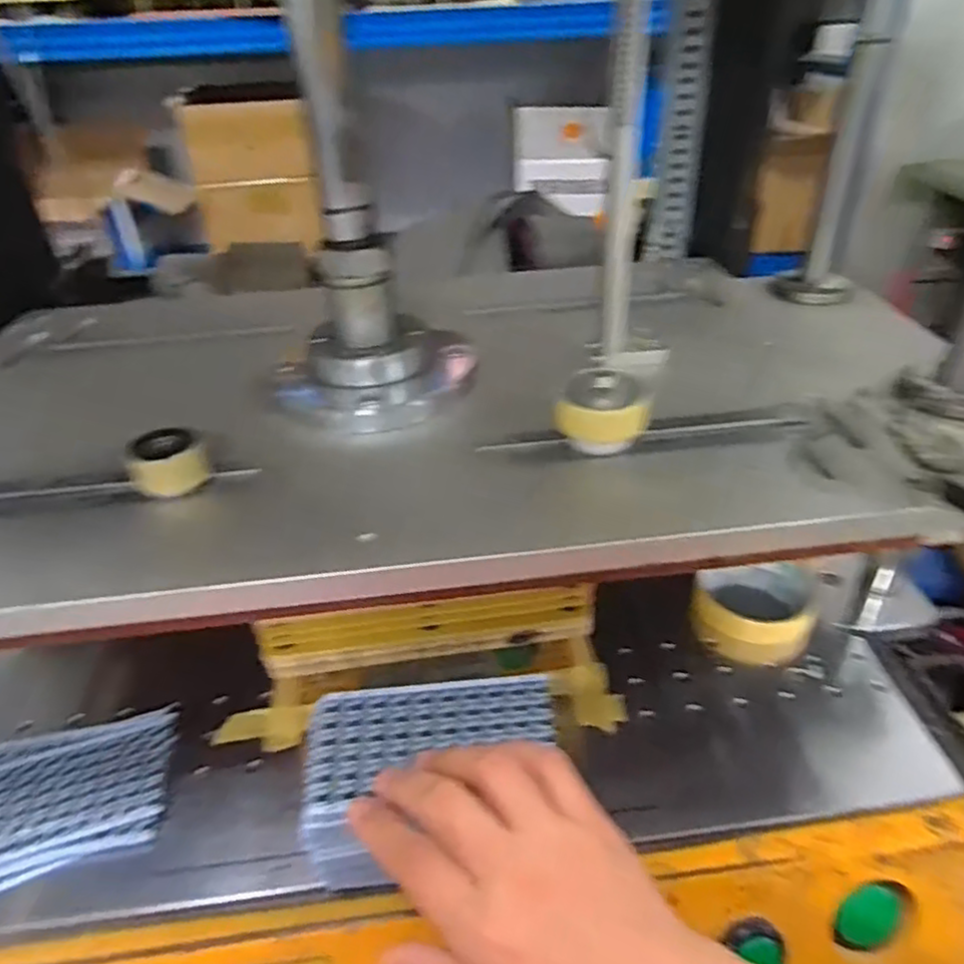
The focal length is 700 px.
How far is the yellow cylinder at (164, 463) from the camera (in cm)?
37.1
